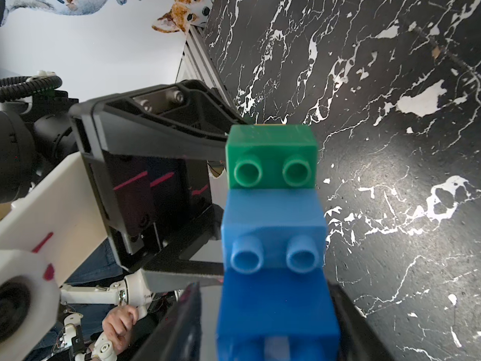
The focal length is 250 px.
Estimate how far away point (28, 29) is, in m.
0.556
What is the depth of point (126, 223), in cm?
13.7
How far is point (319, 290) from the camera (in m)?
0.074
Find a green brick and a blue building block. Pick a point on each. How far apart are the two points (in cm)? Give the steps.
Green brick: pixel (270, 151), depth ≈ 8.5 cm
Blue building block: pixel (273, 224), depth ≈ 7.4 cm
Offset in the image plane ≈ 2.0 cm
Depth offset = 8.5 − 7.4 = 1.1 cm
Straight-line distance = √(offset in the image plane² + depth offset²) = √(2.0² + 1.1²) = 2.3 cm
